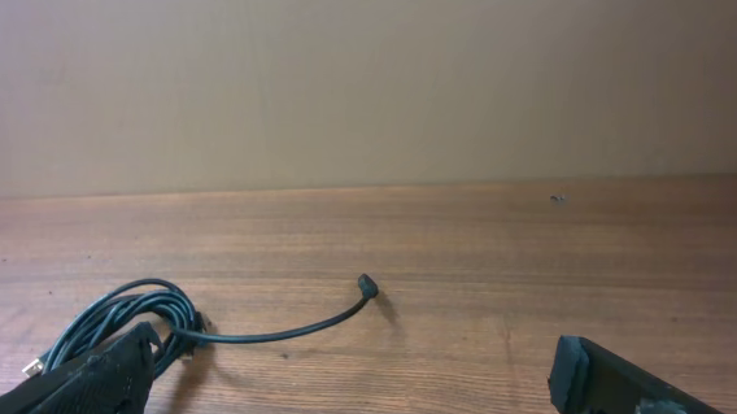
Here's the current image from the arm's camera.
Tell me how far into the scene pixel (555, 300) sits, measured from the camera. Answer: Roughly 37.8 centimeters
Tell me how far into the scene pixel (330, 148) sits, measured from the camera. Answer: Roughly 61.9 centimeters
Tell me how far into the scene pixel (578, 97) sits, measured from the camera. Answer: Roughly 55.2 centimeters
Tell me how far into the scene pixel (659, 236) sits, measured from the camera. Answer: Roughly 45.6 centimeters
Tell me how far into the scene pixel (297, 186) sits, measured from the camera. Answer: Roughly 65.3 centimeters
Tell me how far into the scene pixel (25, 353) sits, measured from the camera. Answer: Roughly 36.7 centimeters
